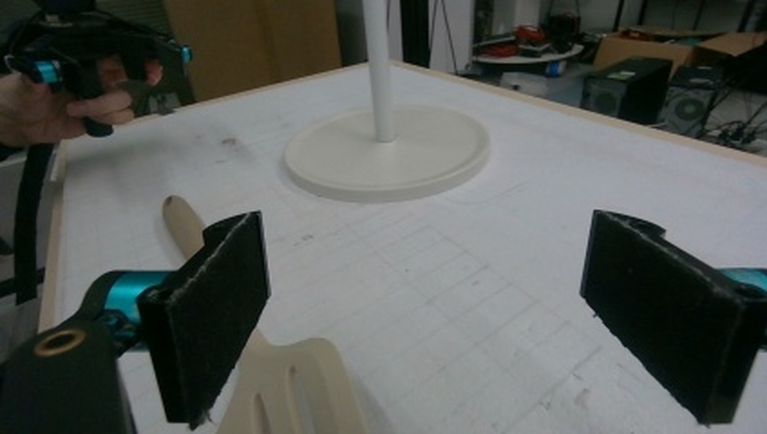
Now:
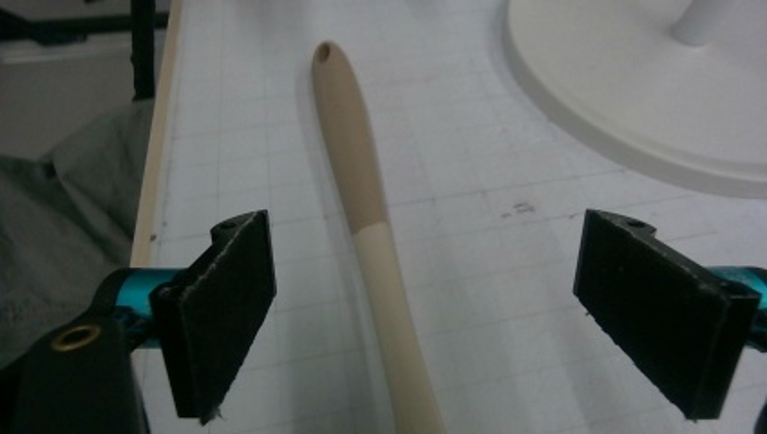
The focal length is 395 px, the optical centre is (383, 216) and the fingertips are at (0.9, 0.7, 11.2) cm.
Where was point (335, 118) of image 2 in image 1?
[179, 227]
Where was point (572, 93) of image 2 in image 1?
[325, 179]
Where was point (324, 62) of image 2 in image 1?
[169, 205]
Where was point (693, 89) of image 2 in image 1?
[391, 159]
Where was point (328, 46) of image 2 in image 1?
[170, 197]
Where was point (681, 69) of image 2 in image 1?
[384, 153]
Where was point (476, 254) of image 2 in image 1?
[281, 266]
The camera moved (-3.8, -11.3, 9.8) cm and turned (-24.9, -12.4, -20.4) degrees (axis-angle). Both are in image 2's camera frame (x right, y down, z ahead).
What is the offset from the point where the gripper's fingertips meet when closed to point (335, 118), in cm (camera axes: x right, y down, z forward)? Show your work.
Same point in image 1: (179, 227)
Lens distortion: small
With the camera's turn undone = (179, 227) rotated by (24.9, 12.4, 20.4) degrees = (300, -7)
Disparity in y = -7 − 118 = -125 px
Pixels from centre = -7 − 216 = -223 px
Depth = (focal length × move down − pixels from centre × move ahead) ÷ disparity = (395 × (-11.3) − (-223) × 9.8) ÷ (-125) = (-4463.5 − (-2185.4)) ÷ (-125) = -2278.1 ÷ (-125) = 18.2 cm
Right of the camera = (x − centre x) × depth ÷ focal length = (335 − 383) × 18.2 ÷ 395 = -2.2 cm
Down from the camera = (y − centre y) × depth ÷ focal length = (118 − 216) × 18.2 ÷ 395 = -4.5 cm
Offset = (right, down, depth) − fingertips = (-2.2, -4.5, 18.2) − (0.9, 0.7, 11.2) = (-3.1, -5.2, 7.0) cm
Would the fingertips close on that exact spot? no
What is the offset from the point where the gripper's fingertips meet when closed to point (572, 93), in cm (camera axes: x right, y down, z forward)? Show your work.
Same point in image 1: (325, 179)
Lens distortion: small
With the camera's turn undone = (325, 179) rotated by (24.9, 12.4, 20.4) degrees = (461, -16)
Disparity in x = 461 − 572 = -111 px
Pixels from centre = 461 − 383 = 78 px
Depth = (focal length × move right − pixels from centre × move ahead) ÷ disparity = (395 × (-3.8) − 78 × 9.8) ÷ (-111) = (-1501 − 764.4) ÷ (-111) = -2265.4 ÷ (-111) = 20.4 cm
Right of the camera = (x − centre x) × depth ÷ focal length = (572 − 383) × 20.4 ÷ 395 = 9.8 cm
Down from the camera = (y − centre y) × depth ÷ focal length = (93 − 216) × 20.4 ÷ 395 = -6.4 cm
Offset = (right, down, depth) − fingertips = (9.8, -6.4, 20.4) − (0.9, 0.7, 11.2) = (8.9, -7.1, 9.2) cm
Would the fingertips close on that exact spot? no
